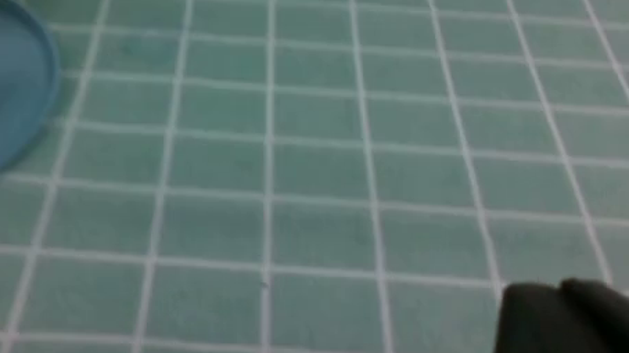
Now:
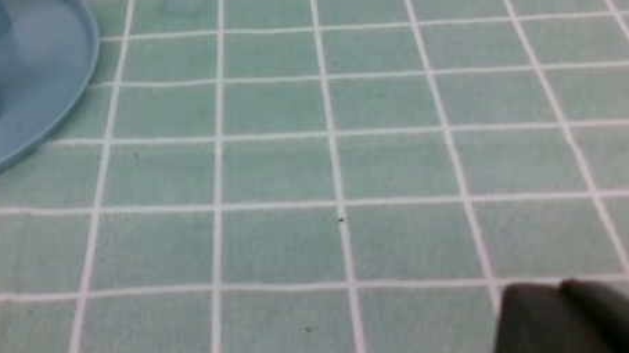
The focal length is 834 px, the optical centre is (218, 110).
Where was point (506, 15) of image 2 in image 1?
[446, 96]
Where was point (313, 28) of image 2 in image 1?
[267, 87]
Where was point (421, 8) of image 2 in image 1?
[370, 79]
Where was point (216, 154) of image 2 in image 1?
[157, 205]
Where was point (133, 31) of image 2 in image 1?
[94, 68]
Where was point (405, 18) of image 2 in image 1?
[353, 87]
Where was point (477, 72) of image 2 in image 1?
[411, 151]
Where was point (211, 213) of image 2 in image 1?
[143, 265]
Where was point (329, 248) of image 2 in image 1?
[248, 313]
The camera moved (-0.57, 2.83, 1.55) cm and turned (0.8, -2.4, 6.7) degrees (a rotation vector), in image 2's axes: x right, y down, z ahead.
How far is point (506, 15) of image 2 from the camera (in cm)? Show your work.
Match in image 1: (446, 96)
Lens distortion: small
Without the rotation = (446, 96) rotated by (-0.8, 2.4, -6.7) degrees = (481, 79)
Disparity in y = 79 - 15 = 64 px
Pixels from centre = 79 - 110 = -31 px
Depth = (focal length * move down - pixels from centre * move ahead) / disparity = (834 * 2.83 - (-31) * 1.55) / 64 = (2360.22 - (-48.05)) / 64 = 2408.27 / 64 = 37.6 cm
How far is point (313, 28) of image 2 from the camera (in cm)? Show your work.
Match in image 1: (267, 87)
Lens distortion: small
Without the rotation = (267, 87) rotated by (-0.8, 2.4, -6.7) degrees = (300, 91)
Disparity in y = 91 - 28 = 63 px
Pixels from centre = 91 - 110 = -19 px
Depth = (focal length * move down - pixels from centre * move ahead) / disparity = (834 * 2.83 - (-19) * 1.55) / 63 = (2360.22 - (-29.45)) / 63 = 2389.67 / 63 = 37.9 cm
